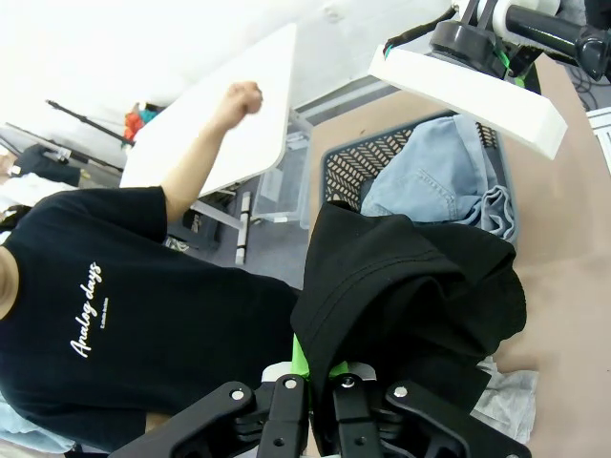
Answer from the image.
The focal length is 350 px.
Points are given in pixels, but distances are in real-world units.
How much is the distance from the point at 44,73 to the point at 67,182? Just about 3.1ft.
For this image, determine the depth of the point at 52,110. It's roughly 6.9ft from the lens.
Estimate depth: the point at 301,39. It's about 5.4ft away.
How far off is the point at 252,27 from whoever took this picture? It's about 5.2ft away.
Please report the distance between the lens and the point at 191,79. 6.4ft or so.
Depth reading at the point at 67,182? Roughly 7.7ft.
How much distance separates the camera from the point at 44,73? The camera is 5.7ft from the point at 44,73.
